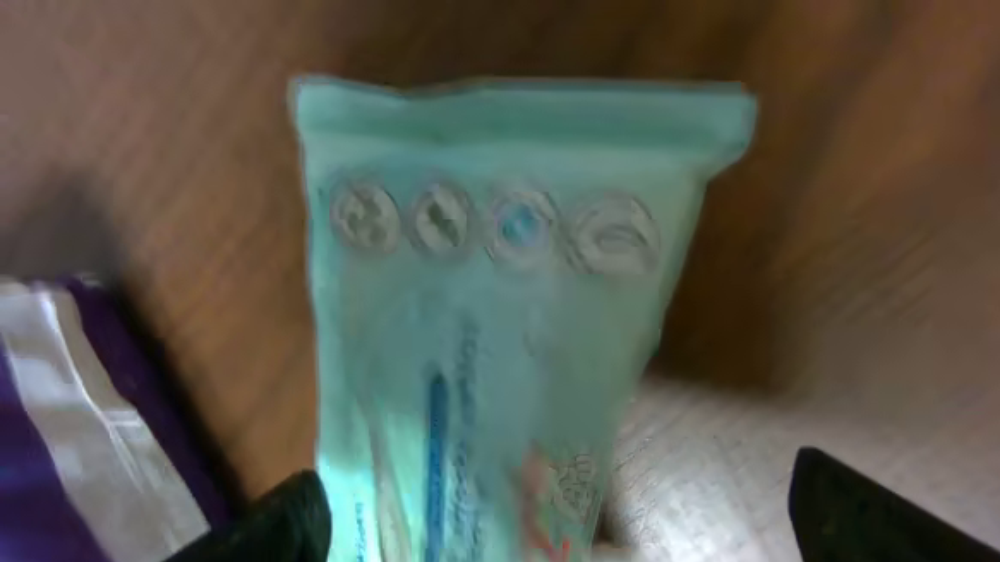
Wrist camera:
### Which side should I shove the purple package at (x=112, y=497) from, right or left, so it slides out of the frame across the closer side edge?
[A] left
[B] right
[B] right

### If the image were rotated by 180 degrees, would the purple package at (x=112, y=497) lie to the left or right of the packet at (x=505, y=194)?
[A] right
[B] left
[A] right

